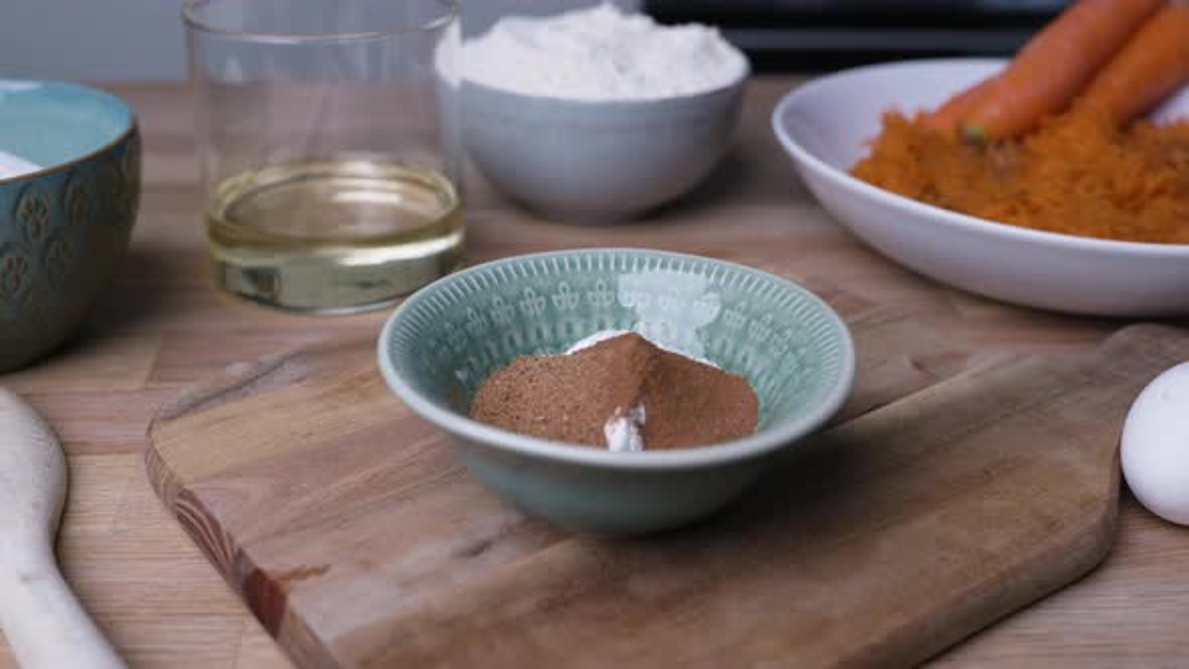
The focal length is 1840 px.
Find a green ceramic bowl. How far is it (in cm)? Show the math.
Location: (645, 307)
Endpoints: (379, 363), (851, 379)
Size in the image = √((851 − 379)² + (379 − 363)²) = 472 px
Actual size ≈ 13.8 cm
Depth = focal length × actual size / size in the image = 1840 × 13.8 / 472 = 53.8 cm
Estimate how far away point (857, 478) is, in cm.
54.8
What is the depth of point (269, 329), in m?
0.659
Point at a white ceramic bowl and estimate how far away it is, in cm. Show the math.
Location: (597, 148)
Endpoints: (468, 150), (728, 146)
Size in the image = √((728 − 468)² + (150 − 146)²) = 260 px
Actual size ≈ 10.3 cm
Depth = focal length × actual size / size in the image = 1840 × 10.3 / 260 = 72.9 cm
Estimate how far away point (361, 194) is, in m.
0.694
